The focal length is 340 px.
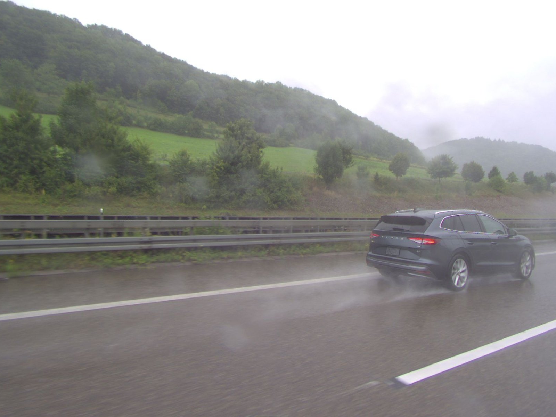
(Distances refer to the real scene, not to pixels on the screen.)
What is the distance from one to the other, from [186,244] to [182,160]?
88.3 feet

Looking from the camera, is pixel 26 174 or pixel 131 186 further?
pixel 131 186

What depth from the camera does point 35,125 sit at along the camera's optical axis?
95.7 ft

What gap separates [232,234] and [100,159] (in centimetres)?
2529

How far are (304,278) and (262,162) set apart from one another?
1363 inches

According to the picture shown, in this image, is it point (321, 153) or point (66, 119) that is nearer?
point (66, 119)

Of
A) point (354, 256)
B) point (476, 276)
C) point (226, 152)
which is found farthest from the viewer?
point (226, 152)

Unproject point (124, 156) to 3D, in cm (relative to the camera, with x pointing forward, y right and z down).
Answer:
(3172, -1432, -463)

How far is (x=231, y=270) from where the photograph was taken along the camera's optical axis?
33.4ft

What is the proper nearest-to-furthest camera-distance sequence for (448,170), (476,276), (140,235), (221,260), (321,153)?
(476,276) < (140,235) < (221,260) < (321,153) < (448,170)

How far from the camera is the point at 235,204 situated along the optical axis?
35.5 meters

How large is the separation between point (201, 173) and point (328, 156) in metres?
19.2

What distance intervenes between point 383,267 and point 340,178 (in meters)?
49.4

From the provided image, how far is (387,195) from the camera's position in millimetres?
54366

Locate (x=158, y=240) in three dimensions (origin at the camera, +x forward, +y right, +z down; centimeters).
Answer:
(909, -319, 84)

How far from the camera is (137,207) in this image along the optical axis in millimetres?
29828

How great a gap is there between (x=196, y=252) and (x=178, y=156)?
27.2 metres

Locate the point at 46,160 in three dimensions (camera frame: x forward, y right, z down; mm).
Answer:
(28741, -19655, -3945)

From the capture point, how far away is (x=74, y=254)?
26.9 ft

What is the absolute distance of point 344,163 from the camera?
52261 millimetres

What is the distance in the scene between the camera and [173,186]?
34.1 metres

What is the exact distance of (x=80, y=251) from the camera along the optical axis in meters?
8.34

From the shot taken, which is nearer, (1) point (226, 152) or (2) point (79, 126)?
(2) point (79, 126)
